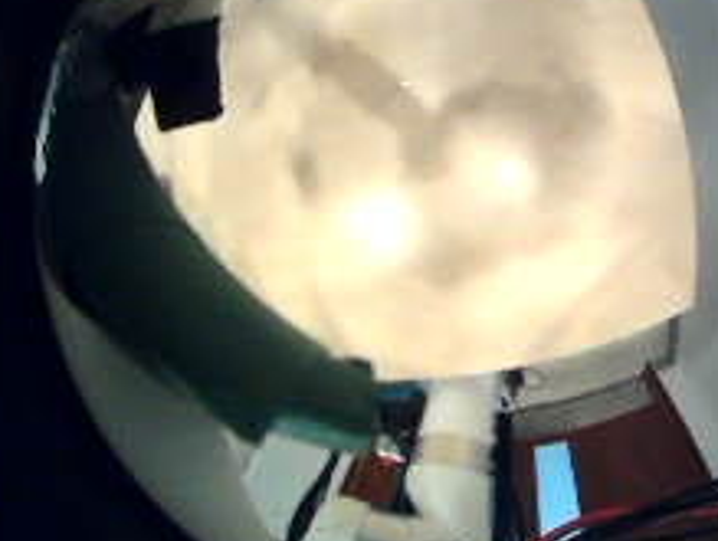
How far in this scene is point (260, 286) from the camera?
418 millimetres

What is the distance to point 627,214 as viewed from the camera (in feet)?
0.41

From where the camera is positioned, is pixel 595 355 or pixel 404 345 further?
pixel 595 355

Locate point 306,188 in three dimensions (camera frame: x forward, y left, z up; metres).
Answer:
(0.287, 0.063, 0.088)

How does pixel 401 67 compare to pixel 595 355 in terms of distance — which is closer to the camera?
pixel 401 67

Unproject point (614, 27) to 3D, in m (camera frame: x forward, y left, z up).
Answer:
(0.055, -0.189, 0.196)

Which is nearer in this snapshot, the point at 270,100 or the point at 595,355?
the point at 270,100

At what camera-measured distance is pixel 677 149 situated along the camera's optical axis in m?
0.07

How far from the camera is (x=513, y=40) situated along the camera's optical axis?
115 millimetres

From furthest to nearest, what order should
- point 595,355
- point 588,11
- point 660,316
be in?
point 595,355 → point 660,316 → point 588,11

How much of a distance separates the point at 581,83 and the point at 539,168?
0.09 meters

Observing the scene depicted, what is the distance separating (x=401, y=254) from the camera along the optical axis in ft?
0.86

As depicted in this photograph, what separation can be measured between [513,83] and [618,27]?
12.1 cm

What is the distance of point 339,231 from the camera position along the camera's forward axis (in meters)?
0.29

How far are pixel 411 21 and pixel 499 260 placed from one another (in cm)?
25.0

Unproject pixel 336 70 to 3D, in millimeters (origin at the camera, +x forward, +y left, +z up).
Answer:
(210, 43, 193)

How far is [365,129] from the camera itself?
221 mm

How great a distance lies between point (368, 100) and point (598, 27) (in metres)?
0.23

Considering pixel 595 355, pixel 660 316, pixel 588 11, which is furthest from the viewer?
pixel 595 355

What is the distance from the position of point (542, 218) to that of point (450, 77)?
15.5 cm

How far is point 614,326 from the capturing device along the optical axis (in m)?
0.18

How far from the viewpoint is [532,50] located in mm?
110
